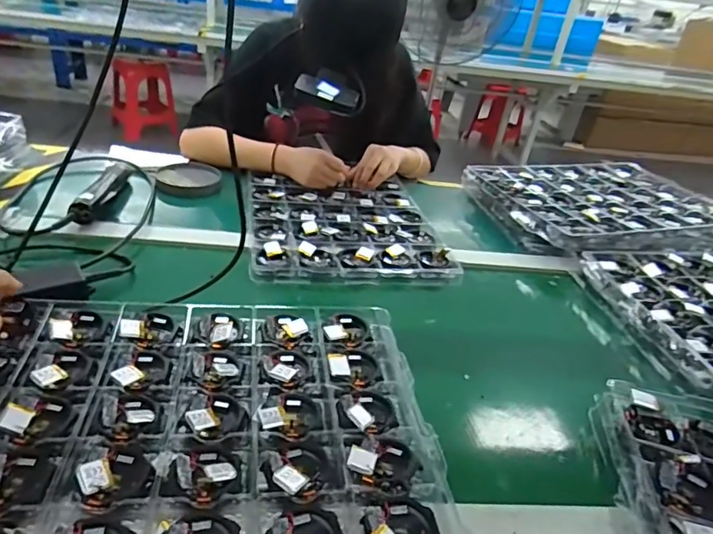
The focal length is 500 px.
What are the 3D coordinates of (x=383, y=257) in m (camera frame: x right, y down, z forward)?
(0.038, -0.014, 0.738)

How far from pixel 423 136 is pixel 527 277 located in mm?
478

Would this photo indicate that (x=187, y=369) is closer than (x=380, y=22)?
Yes

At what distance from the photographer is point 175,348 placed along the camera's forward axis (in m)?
0.493

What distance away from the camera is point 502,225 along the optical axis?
90.4 cm

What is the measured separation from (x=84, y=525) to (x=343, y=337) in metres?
0.287

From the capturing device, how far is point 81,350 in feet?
1.541

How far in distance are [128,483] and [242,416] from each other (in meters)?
0.102

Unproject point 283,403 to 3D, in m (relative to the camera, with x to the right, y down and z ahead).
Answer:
(-0.066, 0.123, 0.448)

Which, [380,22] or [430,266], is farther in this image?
[380,22]

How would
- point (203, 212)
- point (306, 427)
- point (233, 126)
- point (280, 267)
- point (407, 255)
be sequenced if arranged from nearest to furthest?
point (306, 427)
point (280, 267)
point (407, 255)
point (203, 212)
point (233, 126)

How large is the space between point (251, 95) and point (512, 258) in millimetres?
607

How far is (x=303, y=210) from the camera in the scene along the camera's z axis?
83.7 cm

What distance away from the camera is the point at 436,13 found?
2079mm

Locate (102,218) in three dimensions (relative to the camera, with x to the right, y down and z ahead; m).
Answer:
(-0.379, -0.073, 0.725)

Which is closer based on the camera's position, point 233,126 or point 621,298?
point 621,298

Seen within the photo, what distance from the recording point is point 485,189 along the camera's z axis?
3.172ft

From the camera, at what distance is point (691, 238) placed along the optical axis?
3.041 ft

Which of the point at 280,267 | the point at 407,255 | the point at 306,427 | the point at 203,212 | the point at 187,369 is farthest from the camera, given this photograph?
the point at 203,212

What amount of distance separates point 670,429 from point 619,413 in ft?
0.147

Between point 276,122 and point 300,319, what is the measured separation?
62.8cm

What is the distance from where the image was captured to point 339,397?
464mm

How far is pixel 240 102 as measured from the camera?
1.027m
